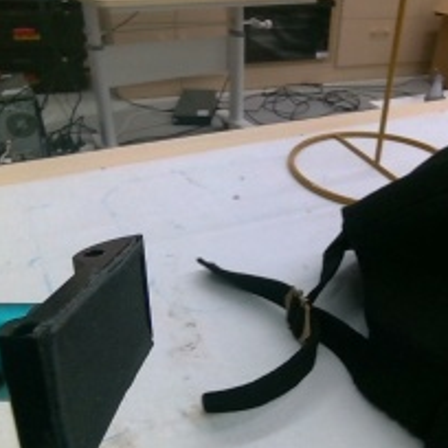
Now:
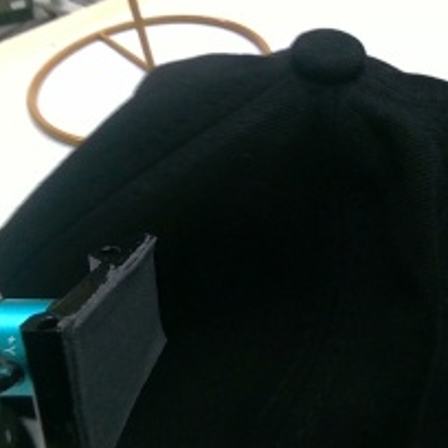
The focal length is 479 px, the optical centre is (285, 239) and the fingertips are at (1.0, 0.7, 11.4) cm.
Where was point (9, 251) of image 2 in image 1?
[359, 217]
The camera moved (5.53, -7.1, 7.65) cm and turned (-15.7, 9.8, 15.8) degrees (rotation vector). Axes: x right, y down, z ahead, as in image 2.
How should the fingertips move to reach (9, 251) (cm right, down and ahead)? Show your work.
Match in image 1: (359, 217)
Lens distortion: small
With the camera's turn undone = (359, 217) rotated by (15.7, -9.8, -15.8) degrees = (251, 74)
Shift in x = 251 - 9 = 242 px
Pixels from centre = 251 - 285 = -34 px
Depth = (focal length * move right - pixels from centre * move ahead) / shift = (479 * 5.53 - (-34) * 7.65) / 242 = (2648.87 - (-260.1)) / 242 = 2908.97 / 242 = 12.0 cm
Right of the camera = (x - centre x) * depth / focal length = (9 - 285) * 12.0 / 479 = -6.9 cm
Down from the camera = (y - centre y) * depth / focal length = (251 - 239) * 12.0 / 479 = 0.3 cm
Offset = (right, down, depth) - fingertips = (-6.9, 0.3, 12.0) - (1.0, 0.7, 11.4) = (-7.9, -0.4, 0.6) cm
Would the fingertips close on that exact spot? no
